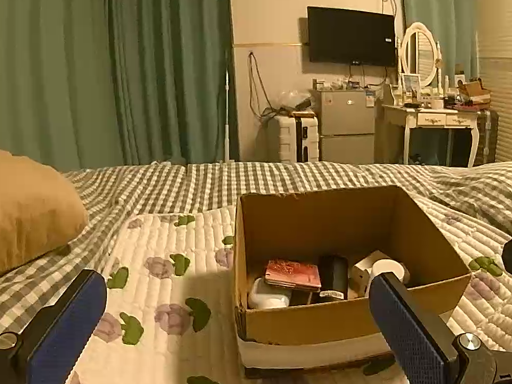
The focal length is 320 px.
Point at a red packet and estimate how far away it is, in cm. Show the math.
Position in the image: (294, 275)
Edges: (264, 270), (320, 279)
Size in pixels = sqrt((320 - 264)^2 + (279 - 270)^2) = 57 px
Physical size ≈ 6.8 cm
Distance from the camera = focal length * physical size / size in pixels = 320 * 6.8 / 57 = 38.2 cm
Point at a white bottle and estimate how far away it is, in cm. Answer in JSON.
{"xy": [270, 295], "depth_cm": 34.8}
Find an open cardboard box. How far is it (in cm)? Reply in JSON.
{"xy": [353, 326], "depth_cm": 23.5}
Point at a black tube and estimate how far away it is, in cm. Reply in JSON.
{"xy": [334, 275], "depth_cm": 37.7}
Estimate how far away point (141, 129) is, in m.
2.41
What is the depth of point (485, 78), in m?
2.10
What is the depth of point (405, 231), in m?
0.37
